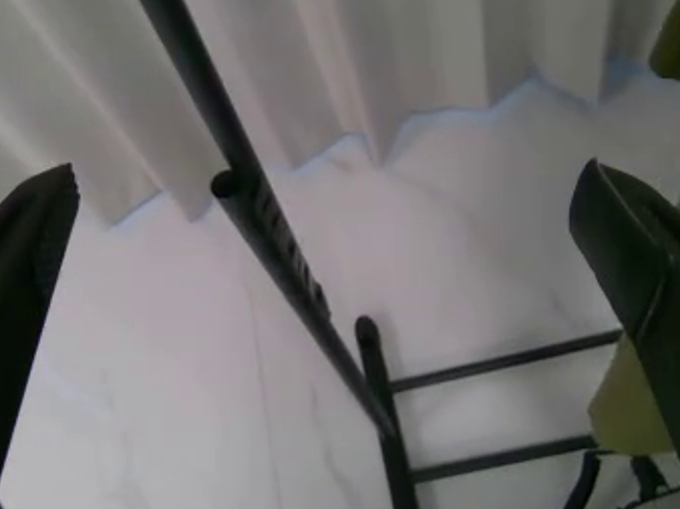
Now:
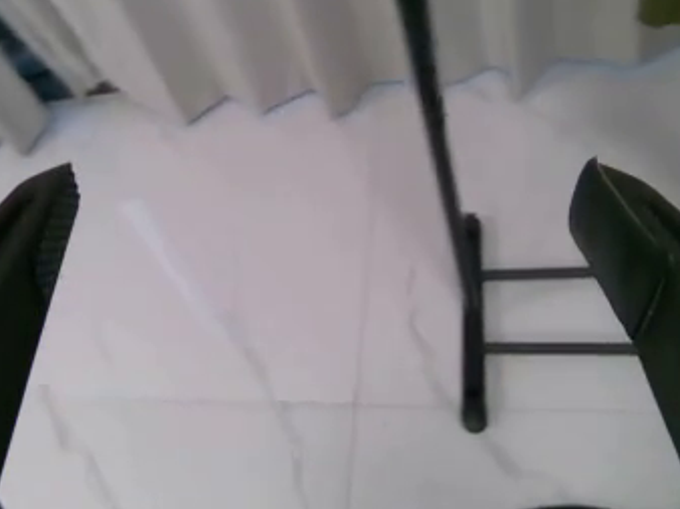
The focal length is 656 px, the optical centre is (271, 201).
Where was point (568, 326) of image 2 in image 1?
[485, 432]
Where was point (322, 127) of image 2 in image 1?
[181, 231]
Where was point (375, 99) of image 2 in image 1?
hidden
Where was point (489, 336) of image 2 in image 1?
[414, 462]
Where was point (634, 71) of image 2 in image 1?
[490, 113]
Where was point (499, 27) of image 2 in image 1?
[347, 96]
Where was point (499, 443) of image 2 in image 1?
out of view
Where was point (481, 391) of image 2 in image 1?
out of view
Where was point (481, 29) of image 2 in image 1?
[328, 99]
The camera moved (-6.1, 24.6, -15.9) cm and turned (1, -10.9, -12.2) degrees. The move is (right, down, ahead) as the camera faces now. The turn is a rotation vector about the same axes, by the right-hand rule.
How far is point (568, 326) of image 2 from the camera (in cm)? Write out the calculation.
Same point in image 1: (485, 432)
Lens distortion: small
Corrected for the turn = (485, 432) rotated by (-1, 10.9, 12.2) degrees = (573, 521)
Shift in y = 521 - 326 = 195 px
Pixels from centre = 521 - 201 = 320 px
Depth = (focal length · move down - pixels from centre · move ahead) / shift = (656 · 24.6 - 320 · (-15.9)) / 195 = (16137.6 - (-5088)) / 195 = 21225.6 / 195 = 108.8 cm
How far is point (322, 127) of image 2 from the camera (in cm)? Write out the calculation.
Same point in image 1: (181, 231)
Lens distortion: small
Corrected for the turn = (181, 231) rotated by (-1, 10.9, 12.2) degrees = (300, 236)
Shift in y = 236 - 127 = 109 px
Pixels from centre = 236 - 201 = 35 px
Depth = (focal length · move down - pixels from centre · move ahead) / shift = (656 · 24.6 - 35 · (-15.9)) / 109 = (16137.6 - (-556.5)) / 109 = 16694.1 / 109 = 153.2 cm
